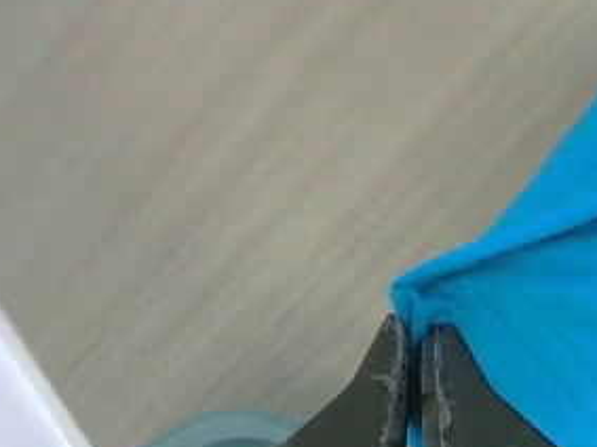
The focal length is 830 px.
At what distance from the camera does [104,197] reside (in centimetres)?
54.9

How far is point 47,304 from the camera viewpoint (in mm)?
577

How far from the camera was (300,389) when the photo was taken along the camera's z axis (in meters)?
0.475

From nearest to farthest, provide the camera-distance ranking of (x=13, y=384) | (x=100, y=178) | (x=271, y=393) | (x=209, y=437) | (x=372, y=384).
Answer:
(x=372, y=384), (x=209, y=437), (x=271, y=393), (x=100, y=178), (x=13, y=384)

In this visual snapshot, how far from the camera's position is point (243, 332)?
49.5 centimetres

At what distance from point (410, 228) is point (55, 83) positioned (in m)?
0.267

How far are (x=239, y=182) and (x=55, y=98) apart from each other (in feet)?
0.503

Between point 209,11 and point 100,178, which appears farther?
point 100,178

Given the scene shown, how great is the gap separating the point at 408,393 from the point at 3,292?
0.534 m

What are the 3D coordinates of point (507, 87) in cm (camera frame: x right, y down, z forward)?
(10.5, -6.9, 40.6)

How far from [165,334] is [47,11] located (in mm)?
225

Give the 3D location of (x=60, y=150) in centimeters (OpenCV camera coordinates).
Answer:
(-15.1, -4.7, 56.7)

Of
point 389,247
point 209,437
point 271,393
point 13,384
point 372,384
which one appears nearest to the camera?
point 372,384

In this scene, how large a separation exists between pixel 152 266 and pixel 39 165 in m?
0.114

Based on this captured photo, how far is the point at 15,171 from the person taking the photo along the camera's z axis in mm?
590

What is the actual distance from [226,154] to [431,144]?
0.130 meters

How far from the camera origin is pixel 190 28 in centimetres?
51.0

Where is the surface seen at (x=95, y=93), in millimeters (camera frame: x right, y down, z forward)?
(-125, -82, 550)

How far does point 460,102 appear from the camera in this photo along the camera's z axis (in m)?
0.420

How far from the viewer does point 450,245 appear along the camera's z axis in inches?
16.71

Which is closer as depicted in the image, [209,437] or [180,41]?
[209,437]

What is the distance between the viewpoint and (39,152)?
57.8 centimetres

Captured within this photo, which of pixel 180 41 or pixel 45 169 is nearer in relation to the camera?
pixel 180 41
